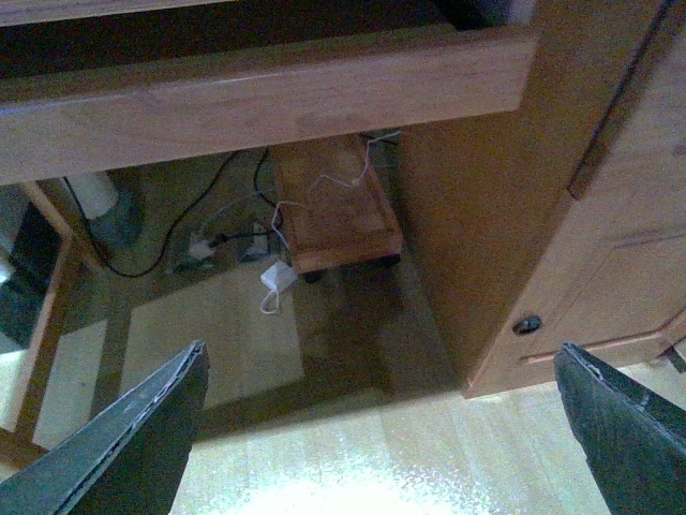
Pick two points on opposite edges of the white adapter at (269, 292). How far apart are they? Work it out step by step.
Physical span ≈ 12.6 cm
Edge pixels: (260, 309), (287, 264)
Apparent span = √((287 − 260)² + (309 − 264)²) = 52 px
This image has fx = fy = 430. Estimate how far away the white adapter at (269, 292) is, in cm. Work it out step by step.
Distance from the camera = focal length × physical span / apparent span = 430 × 12.6 / 52 = 104.2 cm
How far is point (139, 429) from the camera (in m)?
0.072
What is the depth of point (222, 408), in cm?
82.3
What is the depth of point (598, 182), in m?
0.387
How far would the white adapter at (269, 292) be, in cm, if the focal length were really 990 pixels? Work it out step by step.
Distance from the camera = focal length × physical span / apparent span = 990 × 12.6 / 52 = 239.9 cm
